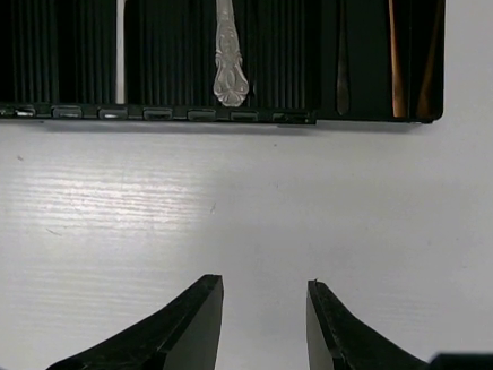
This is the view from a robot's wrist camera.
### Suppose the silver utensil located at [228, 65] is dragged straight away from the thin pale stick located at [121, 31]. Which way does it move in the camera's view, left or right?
Right

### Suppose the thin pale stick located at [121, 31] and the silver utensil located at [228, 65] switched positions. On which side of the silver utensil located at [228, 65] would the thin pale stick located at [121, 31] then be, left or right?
Right

